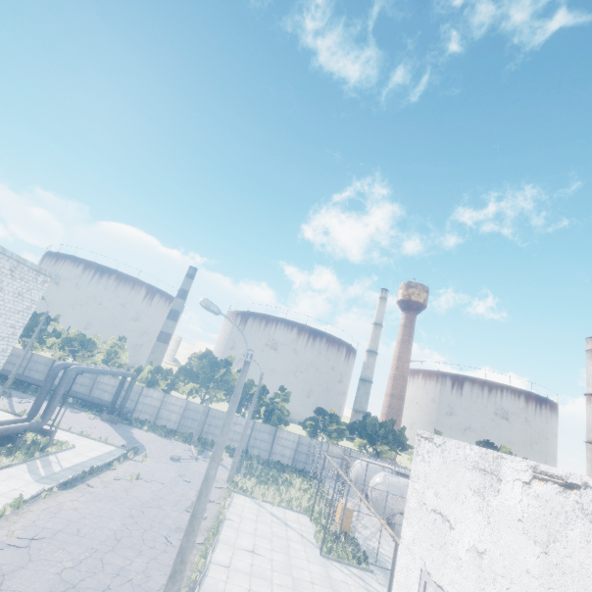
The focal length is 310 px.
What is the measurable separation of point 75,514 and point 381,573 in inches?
655

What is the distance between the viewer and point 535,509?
4.80 m

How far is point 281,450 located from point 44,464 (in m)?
25.1

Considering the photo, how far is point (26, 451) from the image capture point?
19.7 m

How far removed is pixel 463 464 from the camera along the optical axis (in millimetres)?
6695

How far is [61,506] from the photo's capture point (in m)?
15.0

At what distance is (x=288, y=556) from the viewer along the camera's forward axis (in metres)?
16.9

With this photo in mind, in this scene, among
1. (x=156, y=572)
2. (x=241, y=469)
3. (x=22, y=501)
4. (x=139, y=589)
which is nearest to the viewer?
(x=139, y=589)

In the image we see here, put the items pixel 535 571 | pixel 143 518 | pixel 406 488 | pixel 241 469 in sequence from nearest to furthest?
pixel 535 571
pixel 143 518
pixel 406 488
pixel 241 469

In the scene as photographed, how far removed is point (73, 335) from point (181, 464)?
29.0 meters

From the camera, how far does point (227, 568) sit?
46.4 ft

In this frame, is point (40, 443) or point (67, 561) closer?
point (67, 561)

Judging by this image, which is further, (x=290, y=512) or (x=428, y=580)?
(x=290, y=512)

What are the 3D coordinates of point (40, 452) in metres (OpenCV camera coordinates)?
(-16.54, 10.18, 20.23)

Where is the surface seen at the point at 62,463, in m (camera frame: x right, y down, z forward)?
(-14.69, 10.55, 19.64)

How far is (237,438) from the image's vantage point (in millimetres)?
38188

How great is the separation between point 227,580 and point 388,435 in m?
33.1

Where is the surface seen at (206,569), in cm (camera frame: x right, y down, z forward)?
(-383, 1171, 1343)

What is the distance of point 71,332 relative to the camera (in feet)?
141

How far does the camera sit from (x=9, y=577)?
10.1m

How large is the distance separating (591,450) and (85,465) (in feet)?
321

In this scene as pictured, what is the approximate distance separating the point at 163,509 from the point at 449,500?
17228mm
